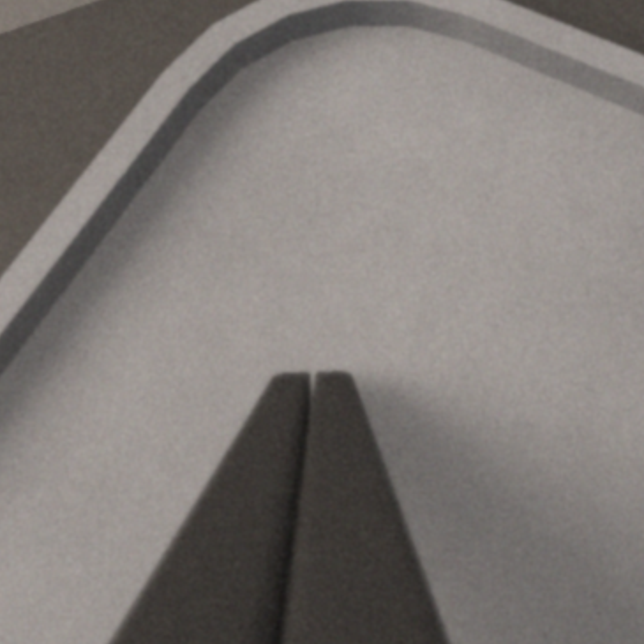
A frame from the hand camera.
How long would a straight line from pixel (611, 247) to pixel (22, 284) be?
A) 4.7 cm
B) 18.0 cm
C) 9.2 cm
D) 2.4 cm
C
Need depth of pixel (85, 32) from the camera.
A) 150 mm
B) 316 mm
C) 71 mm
A
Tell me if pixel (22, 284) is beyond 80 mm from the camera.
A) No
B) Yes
B
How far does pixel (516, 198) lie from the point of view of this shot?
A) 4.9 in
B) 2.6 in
A
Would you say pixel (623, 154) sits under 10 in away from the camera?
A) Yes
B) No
A
